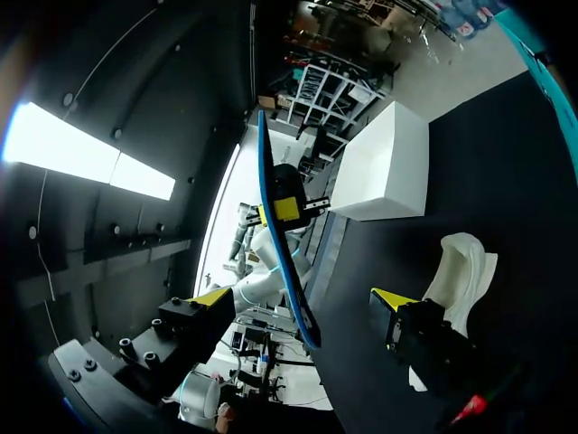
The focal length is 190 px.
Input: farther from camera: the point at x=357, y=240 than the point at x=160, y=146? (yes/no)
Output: no
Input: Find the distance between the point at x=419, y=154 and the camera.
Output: 0.41 m
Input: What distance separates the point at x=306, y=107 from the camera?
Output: 4.16 m
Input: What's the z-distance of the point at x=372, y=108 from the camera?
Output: 2.94 m
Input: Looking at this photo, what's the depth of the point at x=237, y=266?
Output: 1.40 m
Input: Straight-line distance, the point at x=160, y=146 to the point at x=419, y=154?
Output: 3.64 m
